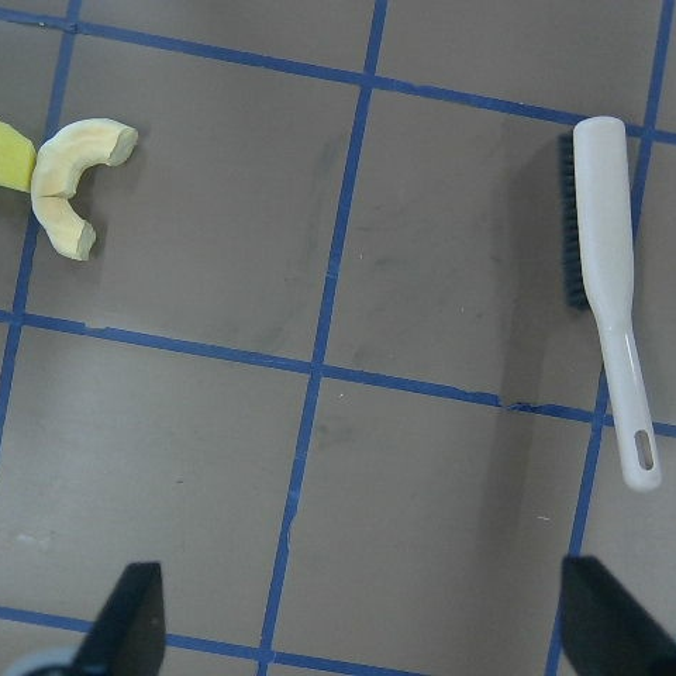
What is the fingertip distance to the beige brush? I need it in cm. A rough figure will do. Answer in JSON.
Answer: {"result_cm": 41}
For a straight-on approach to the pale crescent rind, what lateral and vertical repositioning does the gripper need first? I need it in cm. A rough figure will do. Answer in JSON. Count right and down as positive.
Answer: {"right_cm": -20, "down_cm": -15}
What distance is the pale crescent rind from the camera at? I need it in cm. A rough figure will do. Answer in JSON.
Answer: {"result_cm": 51}
